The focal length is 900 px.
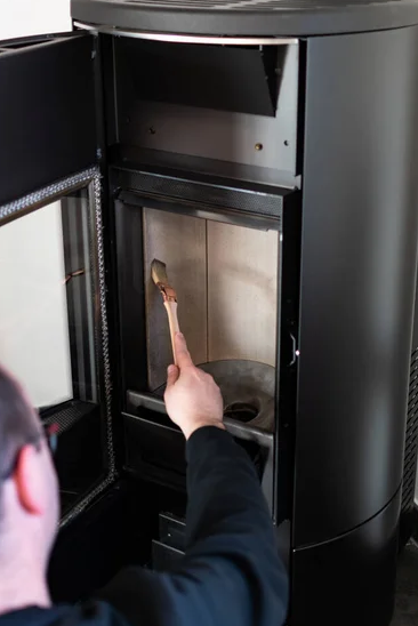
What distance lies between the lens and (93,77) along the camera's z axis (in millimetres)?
1202

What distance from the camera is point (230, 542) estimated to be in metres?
0.90

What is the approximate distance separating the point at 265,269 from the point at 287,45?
1.33 feet

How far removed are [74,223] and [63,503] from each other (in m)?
0.42

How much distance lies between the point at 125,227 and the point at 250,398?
34cm

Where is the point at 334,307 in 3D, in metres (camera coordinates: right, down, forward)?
(0.16, -0.01, 1.19)

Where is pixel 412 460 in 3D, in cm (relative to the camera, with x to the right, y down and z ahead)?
(37, 27, 166)

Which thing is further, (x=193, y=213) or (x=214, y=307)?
(x=214, y=307)

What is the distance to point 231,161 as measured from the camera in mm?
1189

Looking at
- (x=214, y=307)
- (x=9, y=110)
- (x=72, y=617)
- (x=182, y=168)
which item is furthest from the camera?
(x=214, y=307)

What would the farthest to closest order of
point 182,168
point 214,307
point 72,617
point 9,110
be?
point 214,307
point 182,168
point 9,110
point 72,617

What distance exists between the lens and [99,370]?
1.38m

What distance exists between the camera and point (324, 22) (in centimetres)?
105

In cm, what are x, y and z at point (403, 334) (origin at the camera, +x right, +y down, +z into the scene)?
(28, 3, 132)

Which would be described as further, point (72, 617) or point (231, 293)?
point (231, 293)

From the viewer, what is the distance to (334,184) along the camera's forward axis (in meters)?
1.13

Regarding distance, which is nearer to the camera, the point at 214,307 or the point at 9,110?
the point at 9,110

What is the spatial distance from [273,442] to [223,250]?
0.32 m

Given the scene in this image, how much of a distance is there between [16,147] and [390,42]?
471 millimetres

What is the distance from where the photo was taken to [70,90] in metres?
1.16

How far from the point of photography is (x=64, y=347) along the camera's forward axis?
139cm

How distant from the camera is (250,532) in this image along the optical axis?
0.91 m

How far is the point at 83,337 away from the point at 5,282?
0.17 m
